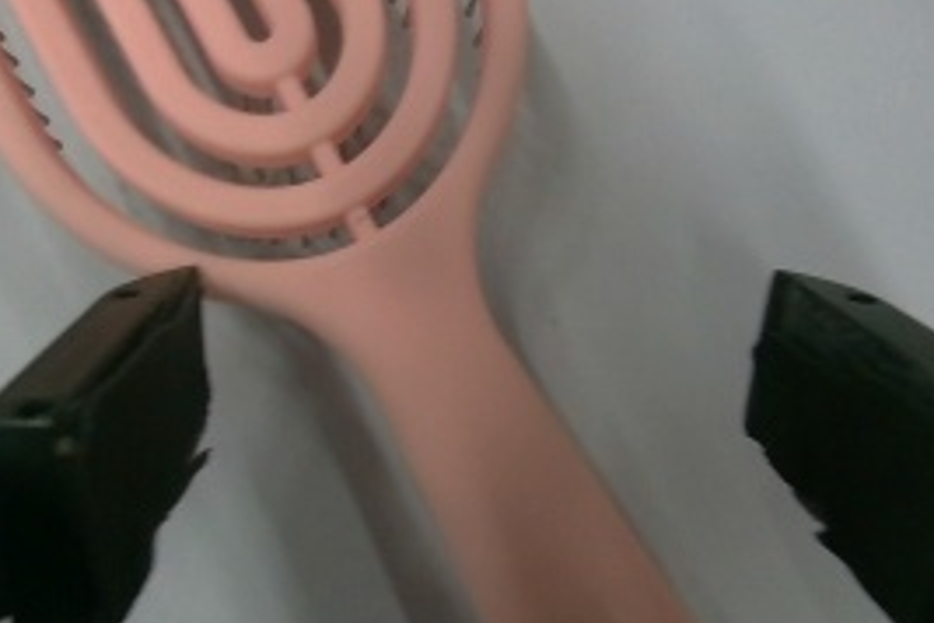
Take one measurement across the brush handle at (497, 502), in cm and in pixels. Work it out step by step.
Physical span ≈ 2.1 cm
Edge pixels: (445, 534), (580, 453)
Apparent span = sqrt((580 - 445)^2 + (534 - 453)^2) = 157 px
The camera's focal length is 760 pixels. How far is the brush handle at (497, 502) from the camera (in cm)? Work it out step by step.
Depth = focal length * physical span / apparent span = 760 * 2.1 / 157 = 10.2 cm
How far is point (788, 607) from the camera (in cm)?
12.9
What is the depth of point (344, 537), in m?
0.125
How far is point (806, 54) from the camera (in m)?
0.143
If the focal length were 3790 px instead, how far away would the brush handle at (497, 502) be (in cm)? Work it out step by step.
Depth = focal length * physical span / apparent span = 3790 * 2.1 / 157 = 50.7 cm
